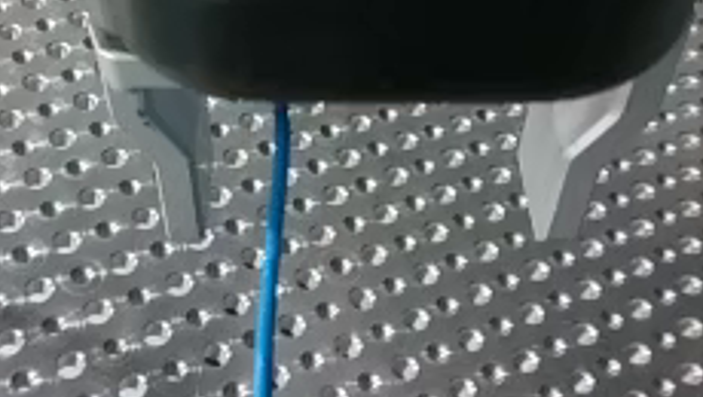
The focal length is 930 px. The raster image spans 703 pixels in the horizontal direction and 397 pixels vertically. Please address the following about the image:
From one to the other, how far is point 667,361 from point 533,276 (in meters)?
0.055

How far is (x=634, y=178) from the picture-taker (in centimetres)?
40.2

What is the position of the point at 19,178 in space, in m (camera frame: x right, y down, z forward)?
(-0.115, -0.007, 0.318)

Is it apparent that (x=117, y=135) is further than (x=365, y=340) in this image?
Yes

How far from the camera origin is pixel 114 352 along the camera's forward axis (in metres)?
0.290

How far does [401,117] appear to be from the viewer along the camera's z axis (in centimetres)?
38.6

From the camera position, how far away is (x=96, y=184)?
0.325 meters

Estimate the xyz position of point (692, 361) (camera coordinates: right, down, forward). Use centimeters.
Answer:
(12.3, 5.9, 35.0)

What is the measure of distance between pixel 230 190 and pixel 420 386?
0.097 meters

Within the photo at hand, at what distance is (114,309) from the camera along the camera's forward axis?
0.298 meters

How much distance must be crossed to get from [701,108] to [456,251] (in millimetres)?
166

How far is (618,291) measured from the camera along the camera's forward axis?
1.183ft

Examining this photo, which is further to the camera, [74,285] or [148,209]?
[148,209]

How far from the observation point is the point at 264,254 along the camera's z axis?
0.323 metres

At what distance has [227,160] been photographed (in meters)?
0.350

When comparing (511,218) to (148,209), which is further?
(511,218)

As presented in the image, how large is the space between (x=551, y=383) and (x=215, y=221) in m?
0.129
